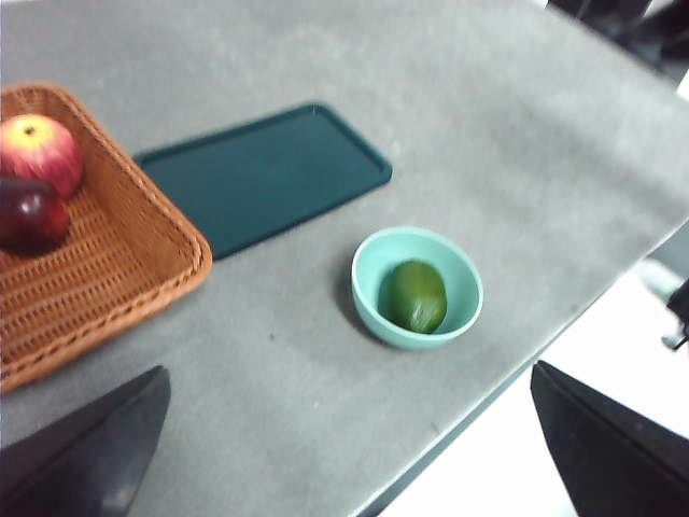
(1) If the bowl at <465, 282> were shoved to the right across the picture, would it head toward the middle or the edge?
Solution: the edge
(2) Which direction in the camera image, right or left, would you advise sending the gripper so it ends up farther from the avocado?
Solution: left
